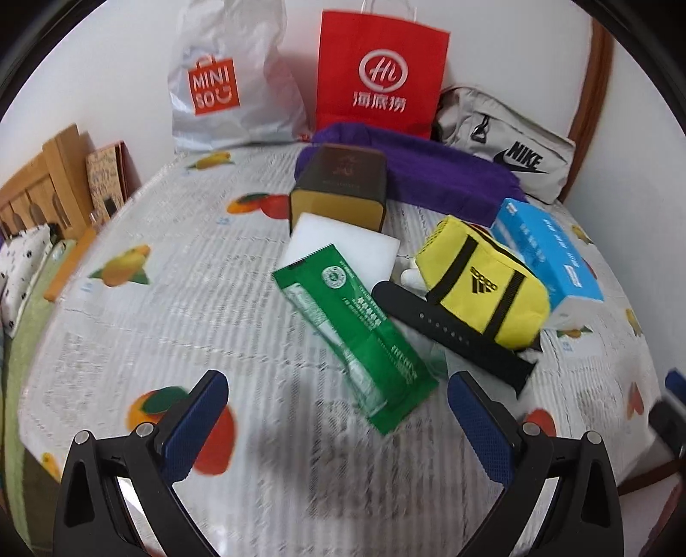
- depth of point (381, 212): 20.3 centimeters
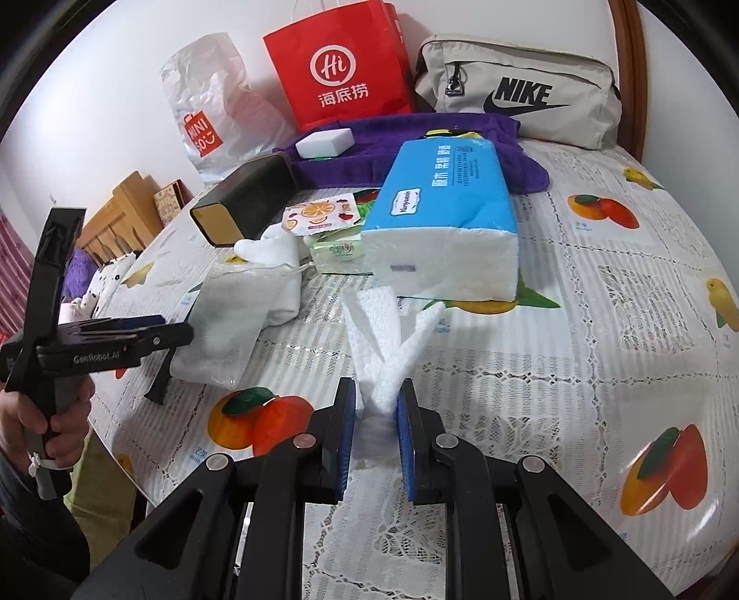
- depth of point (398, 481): 11.6 centimeters
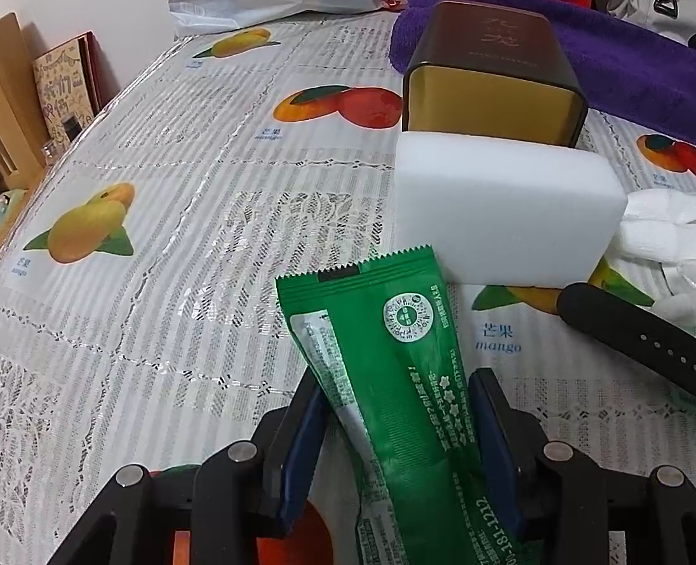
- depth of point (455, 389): 10.8 centimeters
